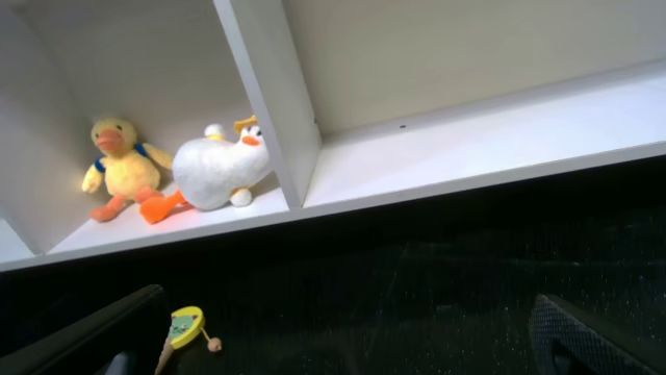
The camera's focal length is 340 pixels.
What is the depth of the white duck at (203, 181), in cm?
35.4
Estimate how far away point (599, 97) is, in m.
0.373
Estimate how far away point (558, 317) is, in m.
0.074
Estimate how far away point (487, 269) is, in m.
0.313
